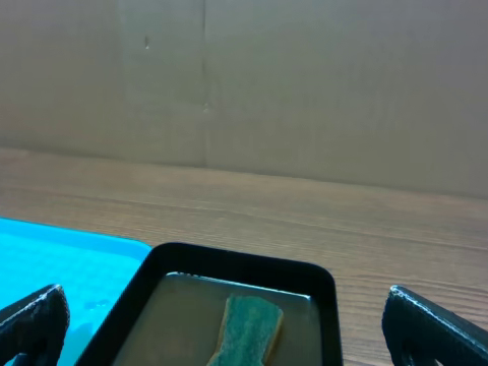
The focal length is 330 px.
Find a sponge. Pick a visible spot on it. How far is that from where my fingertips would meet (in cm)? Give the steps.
Where the fingertips would meet: pixel (223, 302), depth ≈ 9.5 cm
Sponge: pixel (252, 318), depth ≈ 28.8 cm
Forward = object depth - fingertip depth = 28.8 - 9.5 = 19.3 cm
Right of the fingertips ≈ 2.5 cm
Down from the fingertips ≈ 8.5 cm
Total distance = sqrt(forward^2 + right^2 + down^2) = sqrt(19.3^2 + 2.5^2 + 8.5^2) = 21.2 cm
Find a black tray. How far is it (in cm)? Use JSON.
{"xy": [298, 278], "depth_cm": 33.8}
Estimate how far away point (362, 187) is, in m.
0.600
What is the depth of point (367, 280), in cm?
37.7
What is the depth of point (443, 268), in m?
0.397
